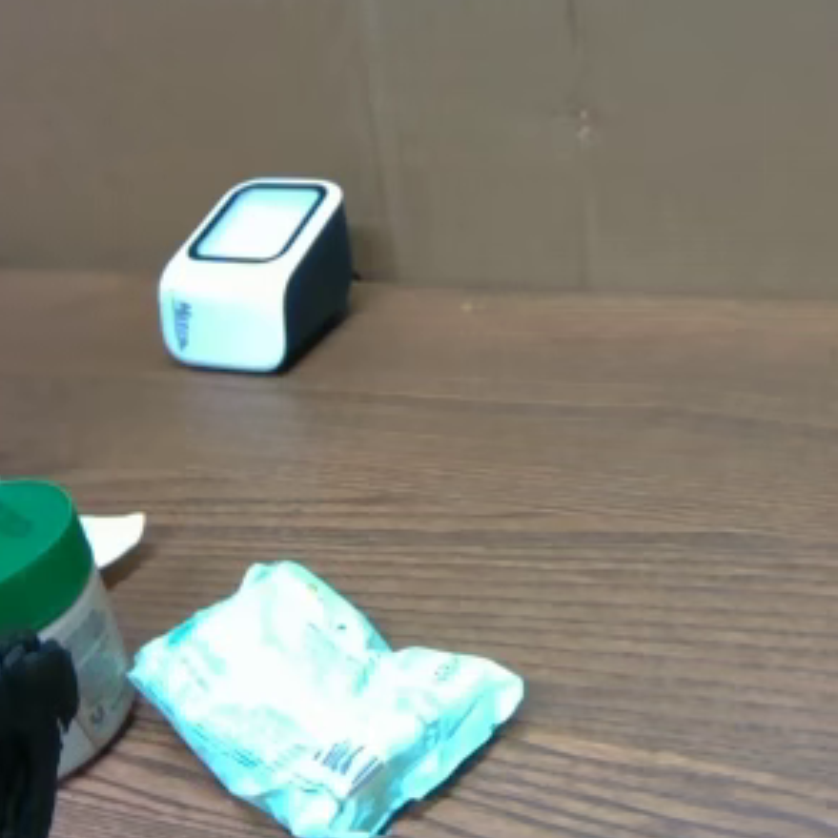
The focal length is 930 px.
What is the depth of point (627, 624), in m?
0.36
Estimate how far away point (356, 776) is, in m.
0.27
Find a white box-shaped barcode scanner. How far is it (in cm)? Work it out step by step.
Position in the image: (255, 275)
Edges: (161, 274), (350, 274)
Apparent size = 350 - 161 = 189 px
Actual size ≈ 11.7 cm
Distance from the camera = focal length * actual size / apparent size = 930 * 11.7 / 189 = 57.6 cm
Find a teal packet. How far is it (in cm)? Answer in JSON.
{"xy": [327, 719], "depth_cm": 29.6}
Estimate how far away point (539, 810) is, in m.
0.29
